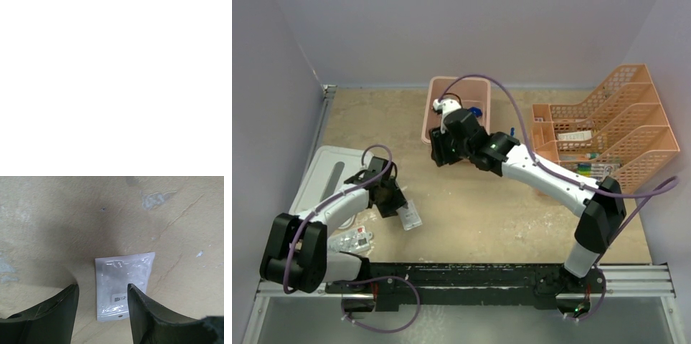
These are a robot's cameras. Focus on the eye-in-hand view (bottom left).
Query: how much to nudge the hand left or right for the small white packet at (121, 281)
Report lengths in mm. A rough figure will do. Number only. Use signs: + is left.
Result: -19
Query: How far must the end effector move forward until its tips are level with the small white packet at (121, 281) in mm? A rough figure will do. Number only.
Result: 9
